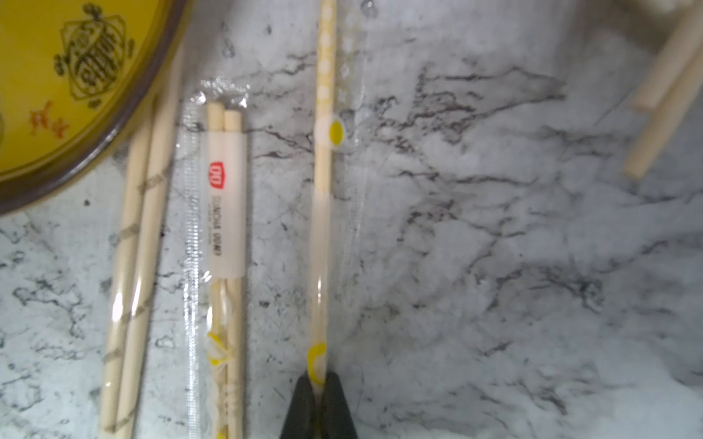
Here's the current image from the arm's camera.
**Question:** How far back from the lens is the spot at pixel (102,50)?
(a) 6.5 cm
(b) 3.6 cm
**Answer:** (a) 6.5 cm

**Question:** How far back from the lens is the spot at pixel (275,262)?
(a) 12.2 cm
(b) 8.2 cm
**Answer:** (b) 8.2 cm

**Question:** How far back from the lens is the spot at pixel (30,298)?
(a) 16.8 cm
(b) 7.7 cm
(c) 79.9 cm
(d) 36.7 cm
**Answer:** (b) 7.7 cm

